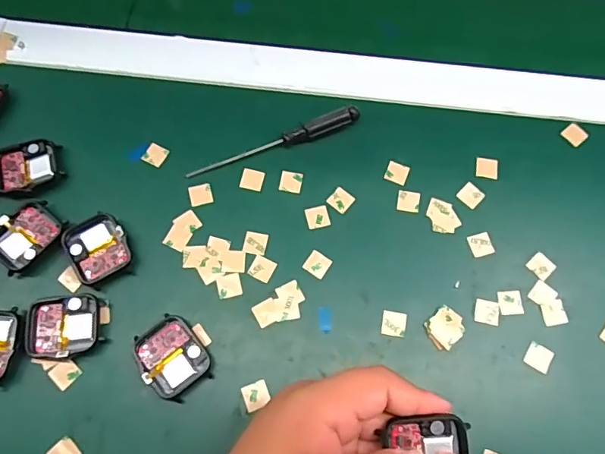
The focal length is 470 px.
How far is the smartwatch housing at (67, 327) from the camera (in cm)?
29.7
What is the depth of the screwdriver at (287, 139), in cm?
34.4
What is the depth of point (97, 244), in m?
0.309
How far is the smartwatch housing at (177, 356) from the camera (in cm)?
29.2
